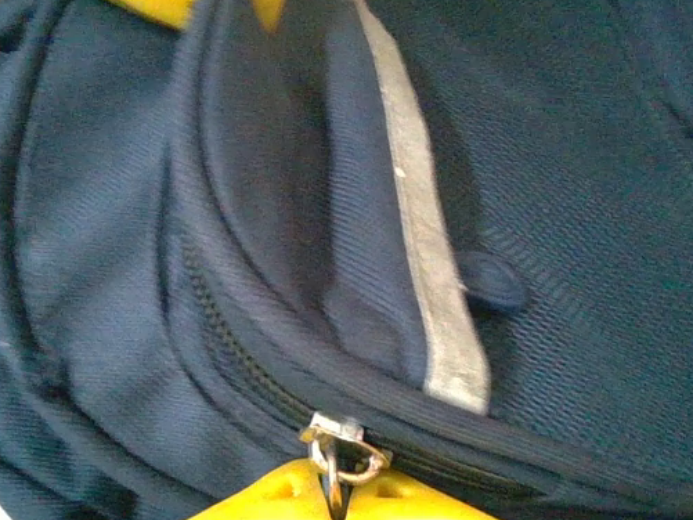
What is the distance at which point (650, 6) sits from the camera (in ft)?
0.744

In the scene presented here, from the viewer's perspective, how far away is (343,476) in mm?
81

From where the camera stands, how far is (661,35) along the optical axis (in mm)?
220

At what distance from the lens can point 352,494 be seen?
7.7 cm

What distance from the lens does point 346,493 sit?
77 mm

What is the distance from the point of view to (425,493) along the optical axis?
0.251 ft
